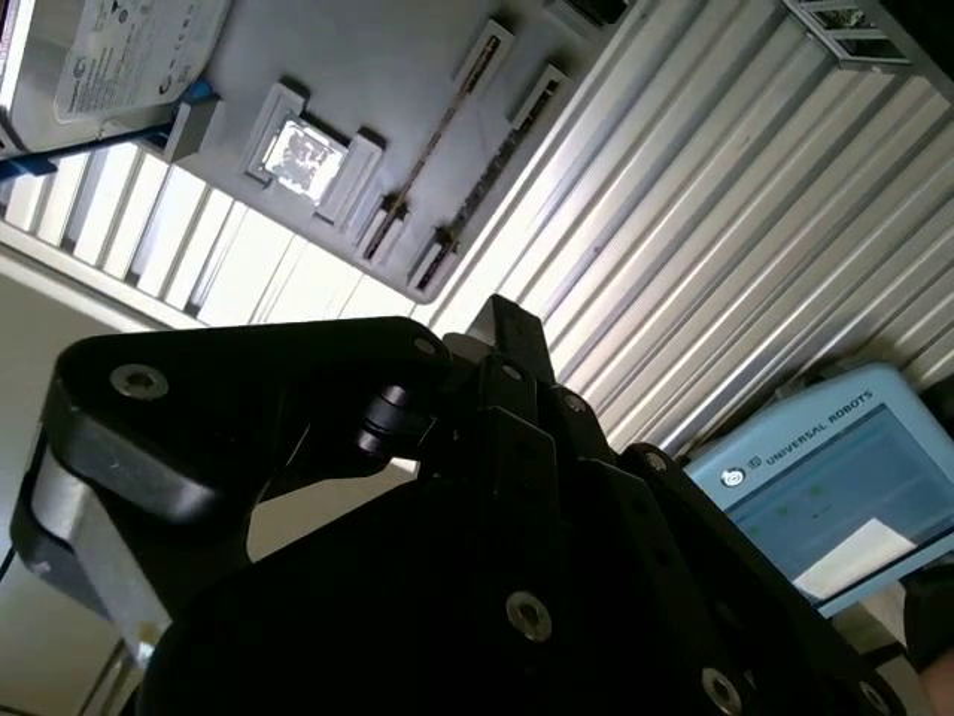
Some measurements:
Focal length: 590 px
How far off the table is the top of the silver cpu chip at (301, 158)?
19 millimetres
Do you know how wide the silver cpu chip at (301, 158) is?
37 millimetres
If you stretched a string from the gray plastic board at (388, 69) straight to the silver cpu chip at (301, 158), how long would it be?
67 millimetres
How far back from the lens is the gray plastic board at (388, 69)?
312 millimetres
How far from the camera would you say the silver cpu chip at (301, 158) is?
321 millimetres
